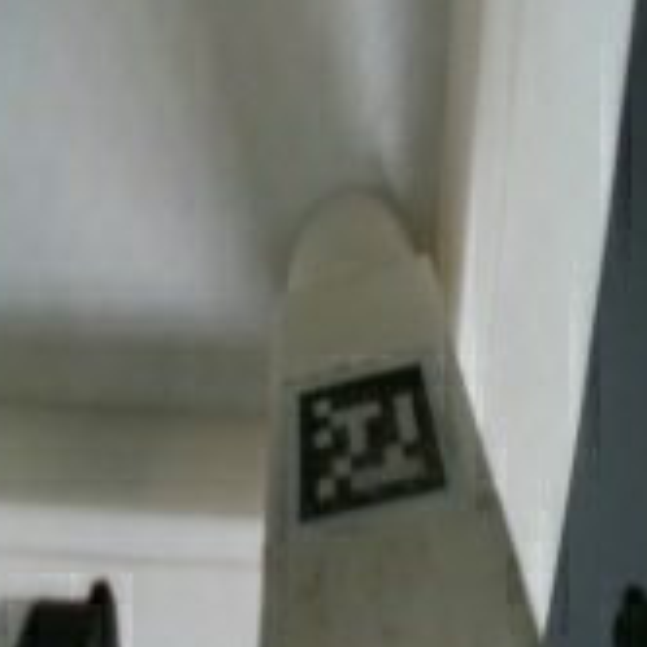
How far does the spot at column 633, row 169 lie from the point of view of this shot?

The estimated depth of the spot at column 633, row 169 from the camera is 14.6 centimetres.

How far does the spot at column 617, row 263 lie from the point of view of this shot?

The estimated depth of the spot at column 617, row 263 from the camera is 15.2 centimetres.

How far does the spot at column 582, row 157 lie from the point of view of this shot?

The estimated depth of the spot at column 582, row 157 from the camera is 11.5 centimetres.

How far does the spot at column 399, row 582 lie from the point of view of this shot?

The estimated depth of the spot at column 399, row 582 from the camera is 7.3 centimetres.

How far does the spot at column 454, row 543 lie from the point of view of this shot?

The estimated depth of the spot at column 454, row 543 from the camera is 7.5 centimetres.

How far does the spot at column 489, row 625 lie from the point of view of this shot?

The estimated depth of the spot at column 489, row 625 from the camera is 6.8 centimetres.

